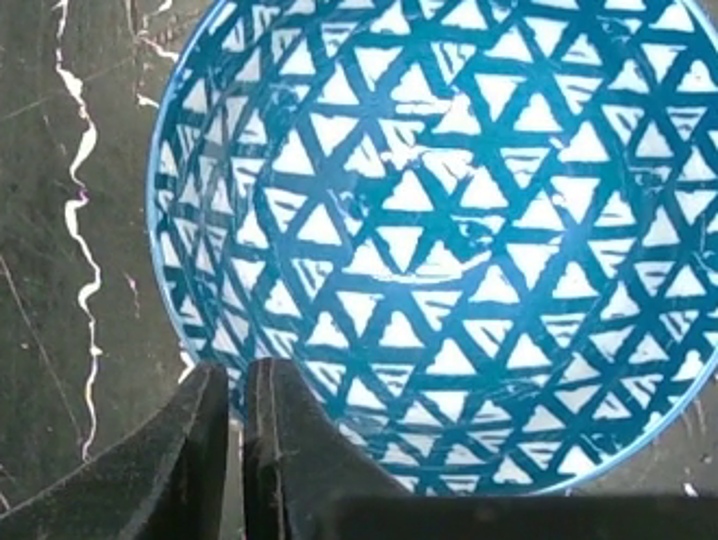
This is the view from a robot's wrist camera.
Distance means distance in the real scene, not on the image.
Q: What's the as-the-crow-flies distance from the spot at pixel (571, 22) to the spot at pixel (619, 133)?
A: ~1.0 inches
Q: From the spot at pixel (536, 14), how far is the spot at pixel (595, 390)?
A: ~3.2 inches
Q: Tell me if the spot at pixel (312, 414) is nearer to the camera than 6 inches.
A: yep
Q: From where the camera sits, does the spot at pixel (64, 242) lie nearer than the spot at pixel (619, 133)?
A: nope
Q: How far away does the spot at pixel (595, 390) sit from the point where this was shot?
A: ~7.2 inches
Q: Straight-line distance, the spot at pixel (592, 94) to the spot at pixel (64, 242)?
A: ~5.6 inches
